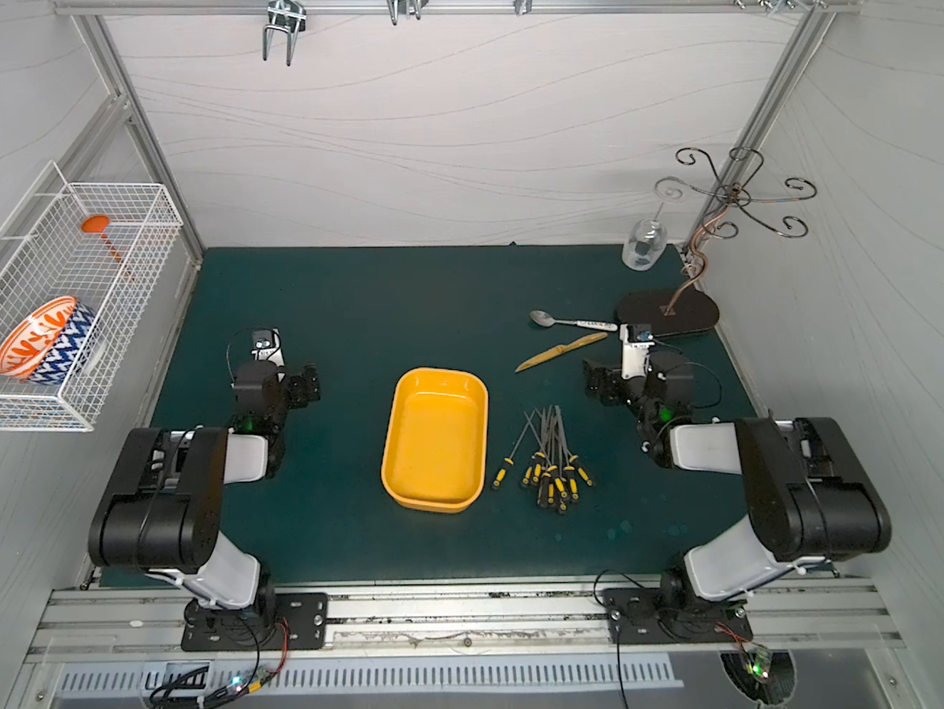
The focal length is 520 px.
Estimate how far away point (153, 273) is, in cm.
75.0
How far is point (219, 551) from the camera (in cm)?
56.0
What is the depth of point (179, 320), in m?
1.172
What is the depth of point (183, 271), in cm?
122.3
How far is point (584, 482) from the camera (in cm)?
87.7
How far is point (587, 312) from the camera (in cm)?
111.3
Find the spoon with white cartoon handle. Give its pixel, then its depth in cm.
(536, 316), 109.5 cm
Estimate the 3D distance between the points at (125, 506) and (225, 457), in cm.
9.3
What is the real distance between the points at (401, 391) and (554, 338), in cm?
35.7
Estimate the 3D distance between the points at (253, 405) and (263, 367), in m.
0.061
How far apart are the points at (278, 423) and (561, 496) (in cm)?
46.2
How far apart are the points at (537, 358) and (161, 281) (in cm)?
68.8
